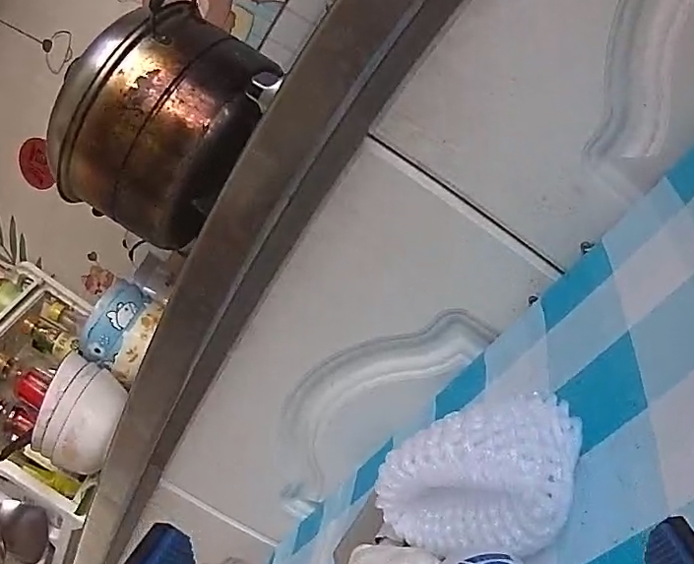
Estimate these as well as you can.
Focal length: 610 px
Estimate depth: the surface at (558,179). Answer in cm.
Approximately 35.4 cm.

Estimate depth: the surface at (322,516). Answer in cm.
Approximately 51.7 cm.

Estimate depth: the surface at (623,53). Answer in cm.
Approximately 30.7 cm.

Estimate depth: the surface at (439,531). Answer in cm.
Approximately 24.6 cm.

